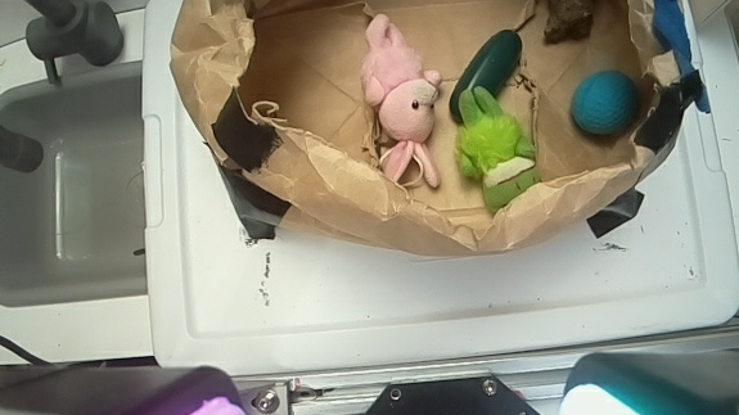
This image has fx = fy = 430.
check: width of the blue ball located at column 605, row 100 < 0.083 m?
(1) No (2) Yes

2

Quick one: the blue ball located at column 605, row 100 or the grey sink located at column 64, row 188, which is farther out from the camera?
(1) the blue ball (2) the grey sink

2

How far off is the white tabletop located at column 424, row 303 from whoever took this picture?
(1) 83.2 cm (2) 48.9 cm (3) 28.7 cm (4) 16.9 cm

3

